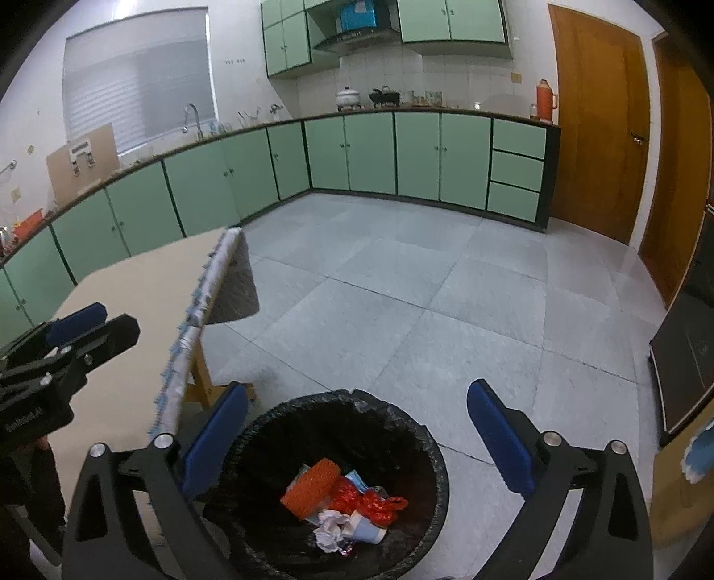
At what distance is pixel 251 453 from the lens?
0.384 meters

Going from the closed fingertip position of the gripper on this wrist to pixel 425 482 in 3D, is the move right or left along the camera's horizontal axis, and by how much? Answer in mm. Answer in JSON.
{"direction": "right", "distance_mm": 104}

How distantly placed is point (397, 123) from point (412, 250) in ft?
3.554

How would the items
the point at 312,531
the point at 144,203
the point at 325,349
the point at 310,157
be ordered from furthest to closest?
the point at 310,157 → the point at 144,203 → the point at 325,349 → the point at 312,531

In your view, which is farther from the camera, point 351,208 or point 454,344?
point 351,208

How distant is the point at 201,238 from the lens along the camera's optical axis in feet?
1.692

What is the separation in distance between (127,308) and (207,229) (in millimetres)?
1683

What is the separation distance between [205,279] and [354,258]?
108.5 centimetres

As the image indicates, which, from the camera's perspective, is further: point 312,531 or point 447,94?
point 447,94

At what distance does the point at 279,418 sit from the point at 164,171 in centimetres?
179.2

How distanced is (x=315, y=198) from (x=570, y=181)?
2268 millimetres

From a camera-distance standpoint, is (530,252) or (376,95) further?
(376,95)

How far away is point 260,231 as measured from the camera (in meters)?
1.876

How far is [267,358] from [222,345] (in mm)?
231

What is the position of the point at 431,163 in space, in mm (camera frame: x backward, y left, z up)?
(-1762, -533, 1034)

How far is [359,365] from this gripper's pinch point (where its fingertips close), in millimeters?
764

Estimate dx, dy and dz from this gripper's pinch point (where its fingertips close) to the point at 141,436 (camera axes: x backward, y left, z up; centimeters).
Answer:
(-4.4, 20.4, -8.6)

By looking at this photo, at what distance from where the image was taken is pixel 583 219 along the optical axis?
1662 mm

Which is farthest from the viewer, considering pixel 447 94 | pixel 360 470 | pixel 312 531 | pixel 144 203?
pixel 447 94

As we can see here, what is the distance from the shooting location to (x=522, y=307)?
101.6 centimetres

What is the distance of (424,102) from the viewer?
1.611 m

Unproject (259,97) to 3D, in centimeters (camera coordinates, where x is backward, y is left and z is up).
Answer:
(-209.4, 101.5, 214.0)

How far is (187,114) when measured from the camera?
1.585 m

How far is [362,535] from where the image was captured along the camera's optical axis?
0.372 metres

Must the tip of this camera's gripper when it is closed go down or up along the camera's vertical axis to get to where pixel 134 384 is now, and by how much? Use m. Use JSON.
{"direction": "down", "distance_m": 0.053}

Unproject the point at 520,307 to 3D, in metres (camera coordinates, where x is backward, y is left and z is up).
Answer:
(-1.017, -0.689, -0.010)

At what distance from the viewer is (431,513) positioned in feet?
0.988
